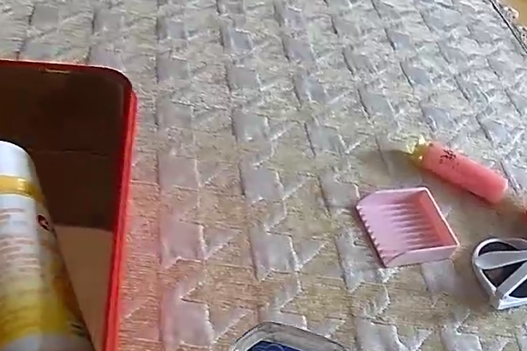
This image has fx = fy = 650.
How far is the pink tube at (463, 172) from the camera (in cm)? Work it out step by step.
Physical size ~ 6.2 cm
Endpoints: (413, 147), (506, 193)
Size in pixels = sqrt((506 - 413)**2 + (193 - 147)**2) = 104 px
Distance = focal length * physical size / size in pixels = 650 * 6.2 / 104 = 38.8 cm
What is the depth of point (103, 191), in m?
0.300
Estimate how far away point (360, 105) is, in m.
0.402
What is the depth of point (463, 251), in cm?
34.0
